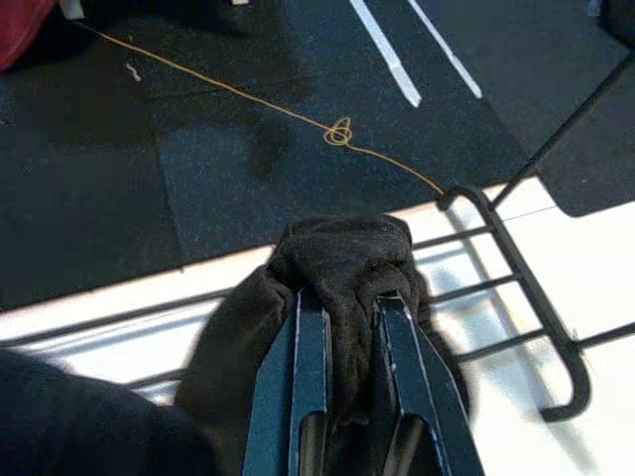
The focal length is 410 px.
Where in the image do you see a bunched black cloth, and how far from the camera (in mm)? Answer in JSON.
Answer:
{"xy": [342, 263], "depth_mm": 100}

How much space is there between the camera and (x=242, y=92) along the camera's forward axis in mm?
1025

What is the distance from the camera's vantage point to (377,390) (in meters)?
0.08

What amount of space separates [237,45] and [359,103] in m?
0.38

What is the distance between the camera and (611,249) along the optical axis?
969 mm

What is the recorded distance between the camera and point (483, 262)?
898mm

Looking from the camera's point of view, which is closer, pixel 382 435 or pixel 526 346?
pixel 382 435

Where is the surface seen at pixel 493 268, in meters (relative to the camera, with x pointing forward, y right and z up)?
(0.893, 0.386, -0.069)

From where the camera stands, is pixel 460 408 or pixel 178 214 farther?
pixel 178 214

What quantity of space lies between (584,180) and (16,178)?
4.474 ft

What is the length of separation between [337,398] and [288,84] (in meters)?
1.07

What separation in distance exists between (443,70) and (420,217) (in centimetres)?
52.3

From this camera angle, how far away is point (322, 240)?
11.0cm

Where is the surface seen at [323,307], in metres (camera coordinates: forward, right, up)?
(0.086, 0.001, -0.015)

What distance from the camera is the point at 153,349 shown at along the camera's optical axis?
2.354 feet

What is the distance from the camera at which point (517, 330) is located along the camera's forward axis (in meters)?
0.83

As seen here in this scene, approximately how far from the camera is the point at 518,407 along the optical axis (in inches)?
29.78
